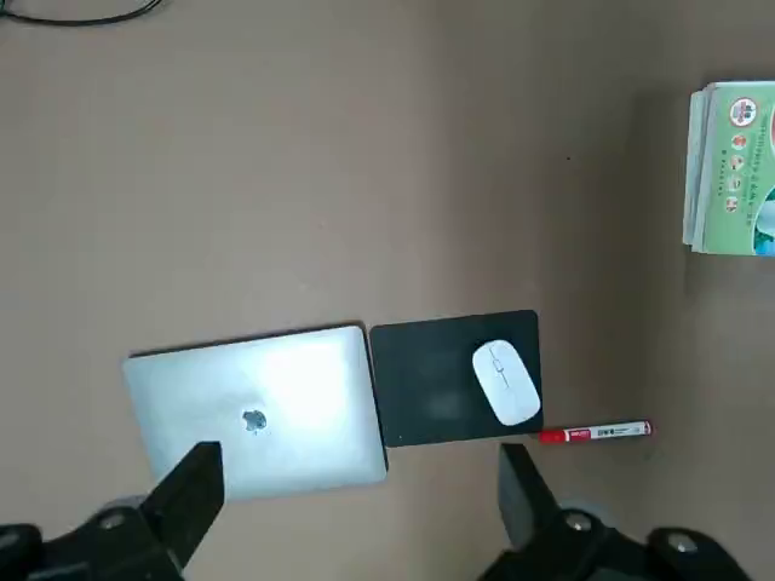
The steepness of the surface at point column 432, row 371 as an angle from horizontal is 1°.
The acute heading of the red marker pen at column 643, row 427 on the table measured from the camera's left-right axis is 6°.
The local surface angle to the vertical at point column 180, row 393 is 89°.
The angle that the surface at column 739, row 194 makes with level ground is 5°.
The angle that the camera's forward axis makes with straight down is 9°.
